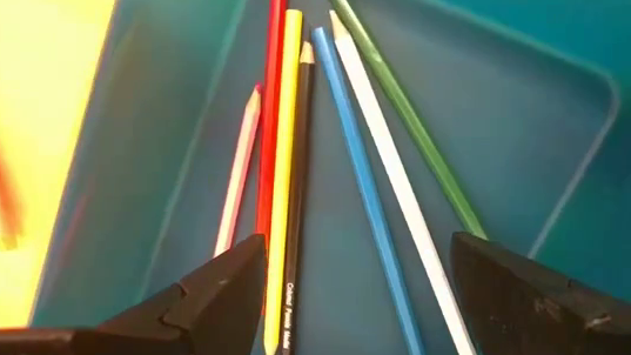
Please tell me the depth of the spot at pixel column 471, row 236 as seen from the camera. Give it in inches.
3.9 in
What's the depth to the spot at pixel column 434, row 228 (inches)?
6.9 in
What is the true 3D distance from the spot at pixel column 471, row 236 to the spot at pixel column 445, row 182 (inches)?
2.9 in
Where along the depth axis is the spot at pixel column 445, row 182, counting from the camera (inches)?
6.7 in
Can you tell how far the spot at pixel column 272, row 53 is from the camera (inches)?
6.7 in
